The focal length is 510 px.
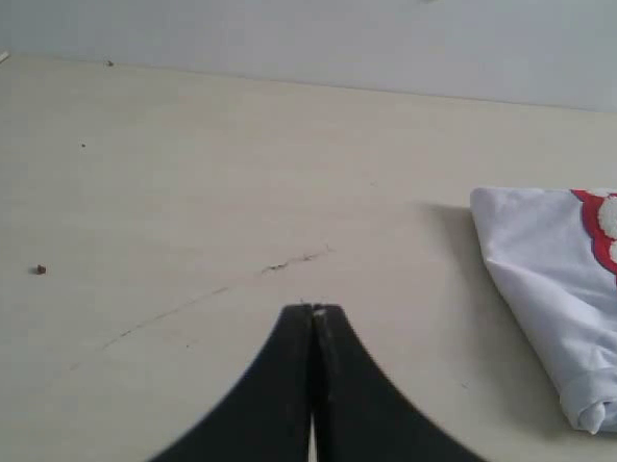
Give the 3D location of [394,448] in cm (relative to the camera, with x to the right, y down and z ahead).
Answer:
(1.1, 2.7, 6.6)

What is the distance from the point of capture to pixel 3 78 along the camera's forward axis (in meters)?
0.59

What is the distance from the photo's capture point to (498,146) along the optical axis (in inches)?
22.81

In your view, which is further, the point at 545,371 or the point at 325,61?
the point at 325,61

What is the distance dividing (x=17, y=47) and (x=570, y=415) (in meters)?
0.70

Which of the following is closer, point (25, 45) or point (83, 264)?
point (83, 264)

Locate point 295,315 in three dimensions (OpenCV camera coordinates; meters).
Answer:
(-0.003, 0.018, 0.109)

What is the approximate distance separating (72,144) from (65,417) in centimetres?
29.8

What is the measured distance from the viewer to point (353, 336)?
101mm

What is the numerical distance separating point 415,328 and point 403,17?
0.42 metres

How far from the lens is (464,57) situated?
64.4cm

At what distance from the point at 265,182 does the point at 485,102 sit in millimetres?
363

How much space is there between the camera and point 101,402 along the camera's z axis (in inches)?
11.47

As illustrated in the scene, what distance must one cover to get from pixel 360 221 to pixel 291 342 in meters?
0.35

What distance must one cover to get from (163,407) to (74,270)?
0.437ft

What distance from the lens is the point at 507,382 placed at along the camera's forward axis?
324 millimetres

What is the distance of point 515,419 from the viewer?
0.30m

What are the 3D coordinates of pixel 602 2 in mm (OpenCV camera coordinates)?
(347, -270, 597)

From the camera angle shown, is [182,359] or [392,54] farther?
[392,54]

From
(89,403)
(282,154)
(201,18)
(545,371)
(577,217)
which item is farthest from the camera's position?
(201,18)

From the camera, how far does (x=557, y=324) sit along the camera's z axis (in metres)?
0.33

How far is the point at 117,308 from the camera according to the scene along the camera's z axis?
0.34 m

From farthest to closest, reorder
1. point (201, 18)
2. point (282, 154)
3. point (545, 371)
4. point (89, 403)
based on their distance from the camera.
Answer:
point (201, 18) > point (282, 154) > point (545, 371) > point (89, 403)
